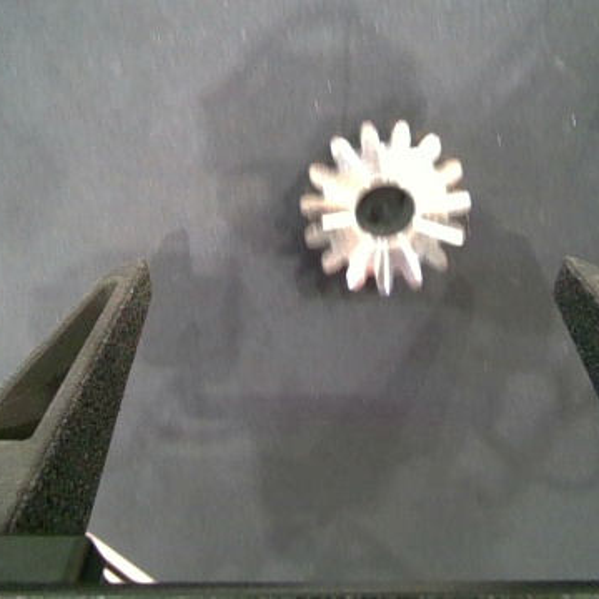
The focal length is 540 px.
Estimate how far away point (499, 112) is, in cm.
14.7
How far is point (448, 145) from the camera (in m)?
0.151
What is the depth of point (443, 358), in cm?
17.4
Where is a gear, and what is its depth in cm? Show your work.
Pixel: (385, 207)
Edge pixels: (366, 122), (400, 273)
Size in pixels = √((400 - 366)² + (273 - 122)²) = 155 px
True size ≈ 3.8 cm
Distance from the camera = focal length · true size / size in pixels = 540 · 3.8 / 155 = 13.2 cm
